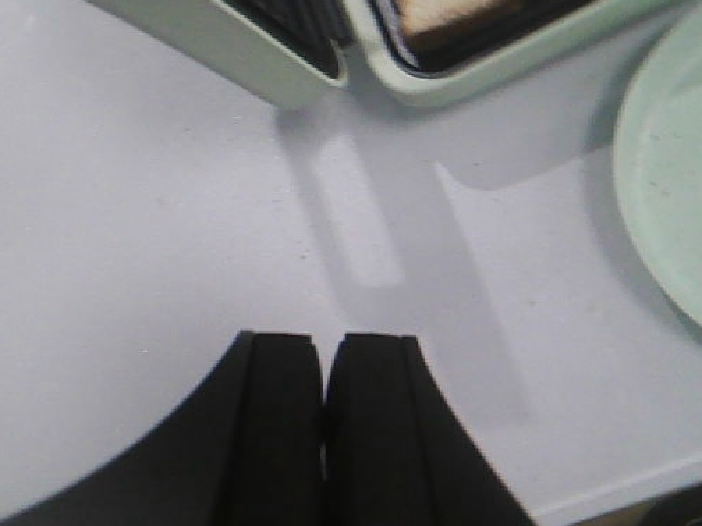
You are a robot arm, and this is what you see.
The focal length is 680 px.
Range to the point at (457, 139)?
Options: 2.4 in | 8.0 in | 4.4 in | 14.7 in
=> 14.7 in
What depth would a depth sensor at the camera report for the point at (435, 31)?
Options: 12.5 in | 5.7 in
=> 12.5 in
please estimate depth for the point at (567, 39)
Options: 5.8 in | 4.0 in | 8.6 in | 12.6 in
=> 12.6 in
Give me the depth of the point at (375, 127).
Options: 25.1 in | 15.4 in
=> 15.4 in
